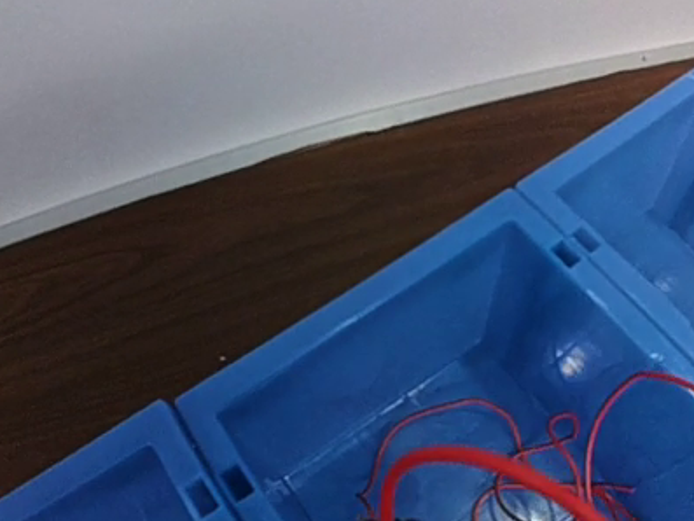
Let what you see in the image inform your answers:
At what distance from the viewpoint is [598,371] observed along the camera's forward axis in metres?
0.220

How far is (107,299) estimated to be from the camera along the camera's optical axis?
0.347m

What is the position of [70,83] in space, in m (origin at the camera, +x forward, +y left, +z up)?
(0.333, 0.175, 0.110)

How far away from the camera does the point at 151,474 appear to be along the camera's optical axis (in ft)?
0.638

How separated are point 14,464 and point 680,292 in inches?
15.90

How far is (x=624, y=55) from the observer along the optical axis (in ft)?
1.469

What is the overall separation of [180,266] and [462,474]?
206mm

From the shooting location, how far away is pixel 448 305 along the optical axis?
0.795ft

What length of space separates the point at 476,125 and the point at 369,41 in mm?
96

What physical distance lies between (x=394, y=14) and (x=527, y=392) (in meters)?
0.253

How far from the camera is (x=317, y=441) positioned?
0.264 meters

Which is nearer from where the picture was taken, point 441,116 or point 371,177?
point 371,177

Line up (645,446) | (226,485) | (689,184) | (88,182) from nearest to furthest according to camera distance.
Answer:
(226,485) → (645,446) → (689,184) → (88,182)

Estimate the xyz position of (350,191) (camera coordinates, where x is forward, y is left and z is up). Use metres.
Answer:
(0.378, -0.002, 0.044)

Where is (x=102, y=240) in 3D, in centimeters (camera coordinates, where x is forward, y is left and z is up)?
(37.2, 16.4, 1.3)

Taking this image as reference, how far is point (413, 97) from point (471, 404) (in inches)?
9.70

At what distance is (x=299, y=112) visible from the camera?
417 mm

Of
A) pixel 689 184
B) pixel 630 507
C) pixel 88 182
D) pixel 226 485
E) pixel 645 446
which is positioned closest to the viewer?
pixel 226 485

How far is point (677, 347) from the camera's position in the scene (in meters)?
0.185

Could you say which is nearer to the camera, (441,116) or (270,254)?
(270,254)

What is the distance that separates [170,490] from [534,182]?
18.9 cm

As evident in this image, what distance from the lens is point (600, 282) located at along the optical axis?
20.2cm
